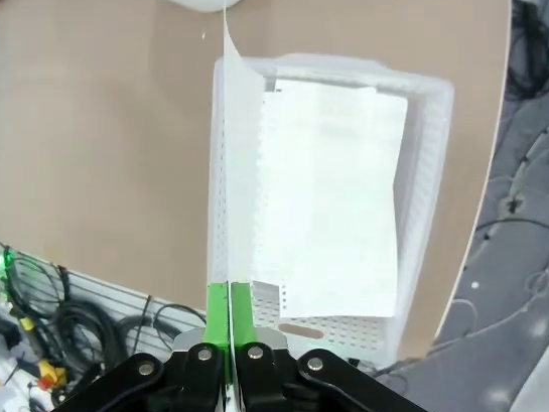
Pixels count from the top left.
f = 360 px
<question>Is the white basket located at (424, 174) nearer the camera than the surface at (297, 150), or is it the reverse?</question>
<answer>The white basket located at (424, 174).</answer>
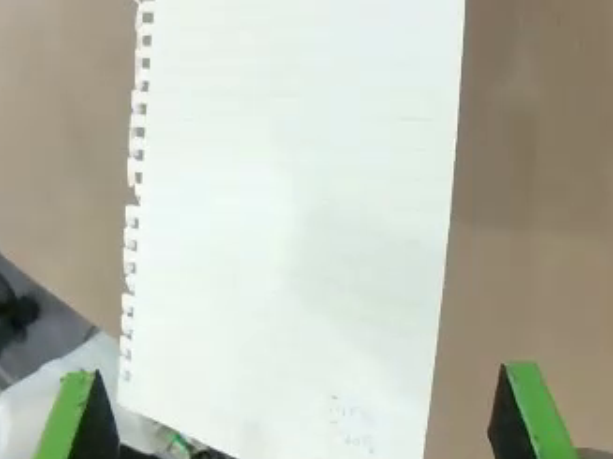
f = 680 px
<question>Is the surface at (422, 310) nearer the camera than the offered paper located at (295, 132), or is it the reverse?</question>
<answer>The surface at (422, 310).</answer>
